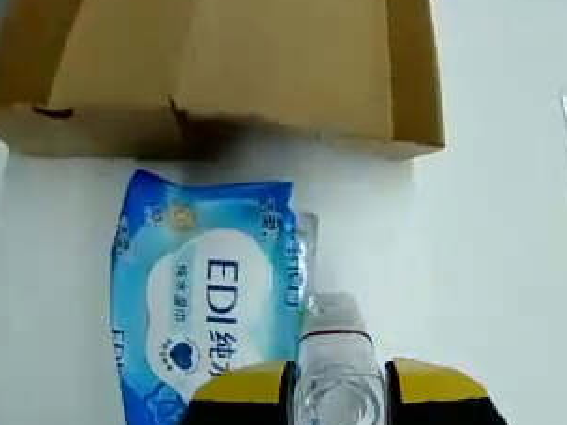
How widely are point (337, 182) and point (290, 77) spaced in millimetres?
81

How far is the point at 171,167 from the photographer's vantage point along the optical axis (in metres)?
0.273

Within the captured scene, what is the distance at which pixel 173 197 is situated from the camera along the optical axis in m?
0.226

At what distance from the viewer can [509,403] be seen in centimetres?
23.4

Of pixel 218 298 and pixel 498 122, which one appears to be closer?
pixel 218 298

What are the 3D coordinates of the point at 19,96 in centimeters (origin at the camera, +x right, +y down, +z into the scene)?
(-20.5, -8.3, 24.3)

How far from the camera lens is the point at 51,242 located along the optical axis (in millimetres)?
266

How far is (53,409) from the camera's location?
242 mm

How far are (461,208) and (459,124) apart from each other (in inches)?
2.63

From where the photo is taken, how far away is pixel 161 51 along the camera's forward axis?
290 mm

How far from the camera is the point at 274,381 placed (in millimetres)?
100

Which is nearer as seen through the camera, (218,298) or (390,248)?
(218,298)

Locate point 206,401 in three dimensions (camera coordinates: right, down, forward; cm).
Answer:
(-2.0, 4.5, 8.6)

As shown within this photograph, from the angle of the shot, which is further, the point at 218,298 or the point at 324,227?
the point at 324,227

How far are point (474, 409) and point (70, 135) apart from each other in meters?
0.258

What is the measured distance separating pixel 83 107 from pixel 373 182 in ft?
0.630

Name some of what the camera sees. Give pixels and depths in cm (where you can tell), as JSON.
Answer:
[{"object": "small clear bottle", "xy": [339, 381]}, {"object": "white counter", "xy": [526, 29], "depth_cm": 29.2}]

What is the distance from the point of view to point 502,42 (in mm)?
289
